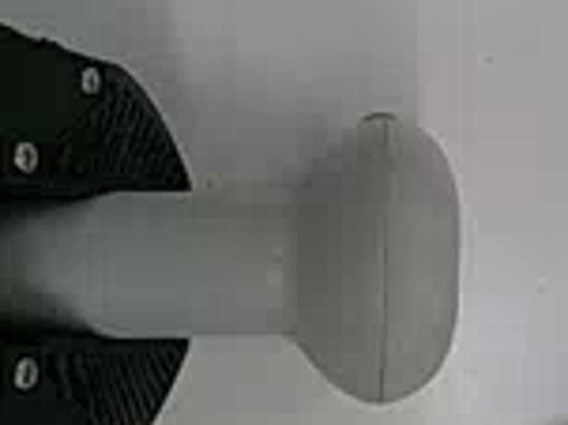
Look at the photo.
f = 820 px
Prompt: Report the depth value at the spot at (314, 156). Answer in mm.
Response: Depth: 247 mm.

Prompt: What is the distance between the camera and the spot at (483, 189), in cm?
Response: Estimated at 27.4 cm.

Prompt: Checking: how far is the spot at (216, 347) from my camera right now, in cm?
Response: It's roughly 23.7 cm from the lens.

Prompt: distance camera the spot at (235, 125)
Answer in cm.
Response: It's roughly 23.7 cm from the lens.

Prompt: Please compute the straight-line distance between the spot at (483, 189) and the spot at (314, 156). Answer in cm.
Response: Estimated: 6.5 cm.

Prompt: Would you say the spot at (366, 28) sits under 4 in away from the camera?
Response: No.

